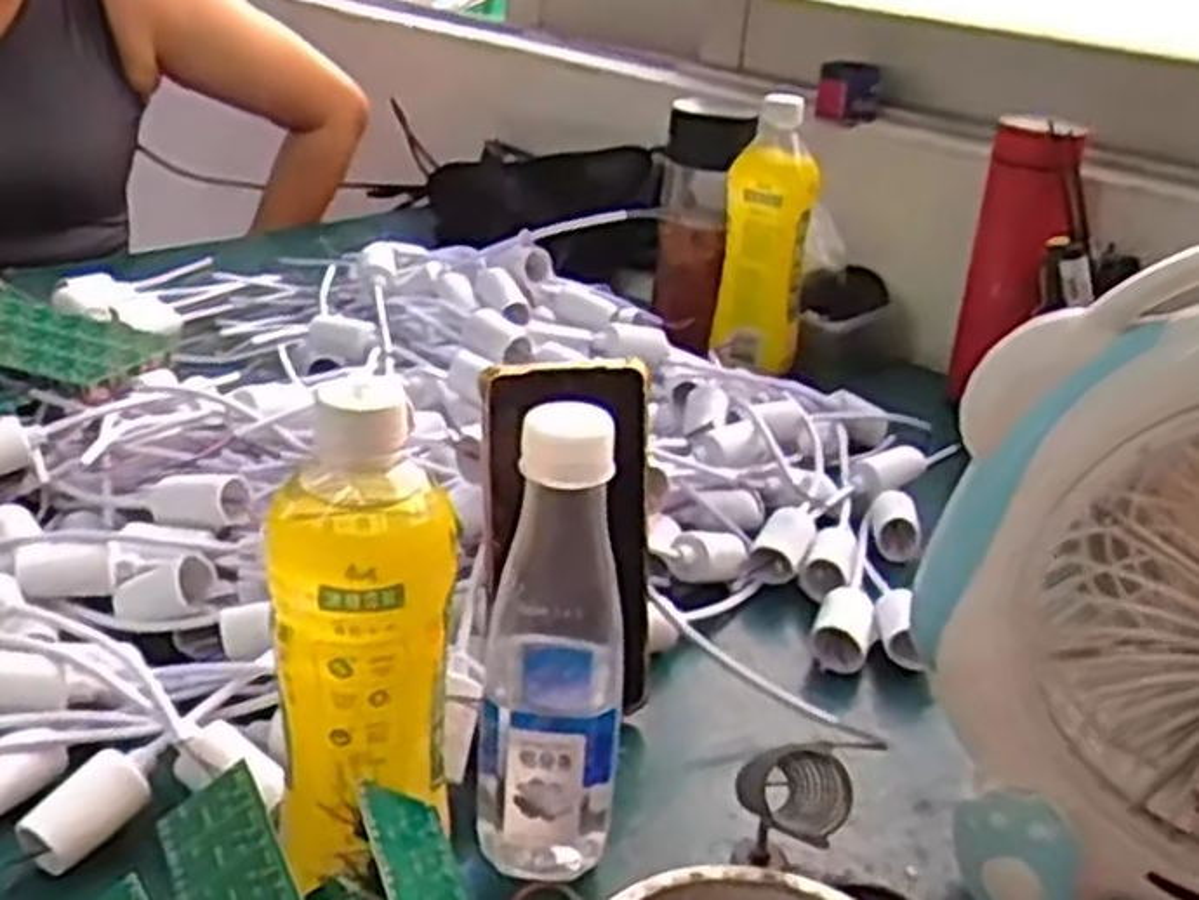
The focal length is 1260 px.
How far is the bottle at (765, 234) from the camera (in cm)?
99.2
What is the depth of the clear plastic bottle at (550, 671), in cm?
48.8
